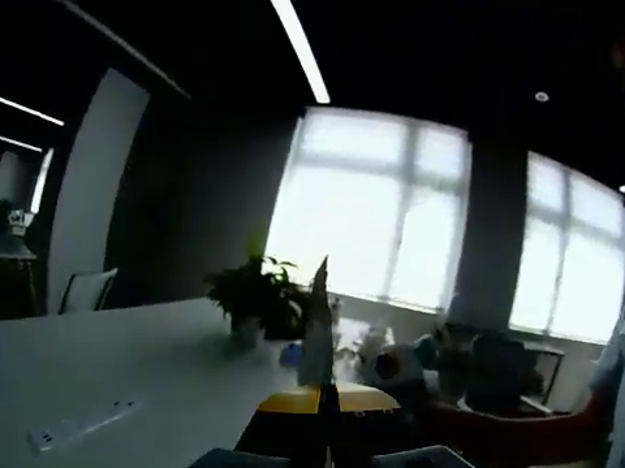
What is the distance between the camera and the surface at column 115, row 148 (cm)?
203
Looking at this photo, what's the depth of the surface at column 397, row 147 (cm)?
242
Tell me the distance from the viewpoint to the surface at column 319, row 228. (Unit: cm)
247
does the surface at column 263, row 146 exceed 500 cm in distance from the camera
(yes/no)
No
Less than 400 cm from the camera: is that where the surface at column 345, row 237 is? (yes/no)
Yes
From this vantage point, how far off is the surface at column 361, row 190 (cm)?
244
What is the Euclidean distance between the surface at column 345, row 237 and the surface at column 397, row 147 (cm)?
99
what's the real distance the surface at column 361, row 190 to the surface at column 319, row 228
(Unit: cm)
51
